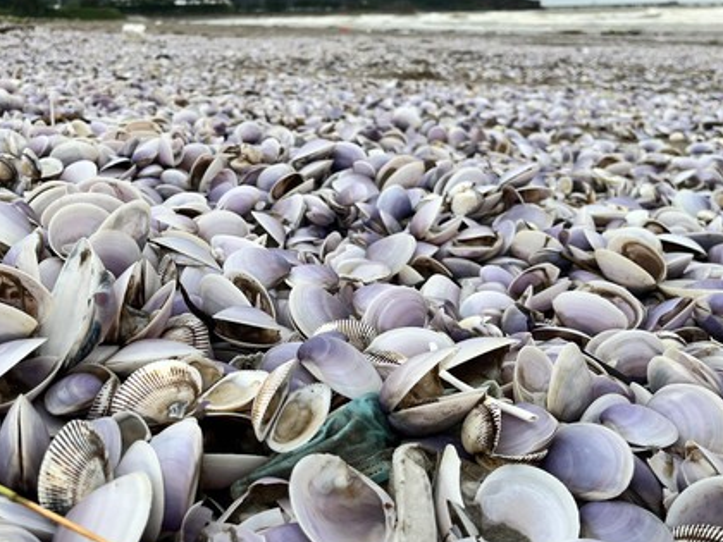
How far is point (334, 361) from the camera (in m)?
0.383
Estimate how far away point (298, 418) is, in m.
0.361
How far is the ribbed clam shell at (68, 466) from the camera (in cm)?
31.3
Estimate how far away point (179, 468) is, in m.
0.325
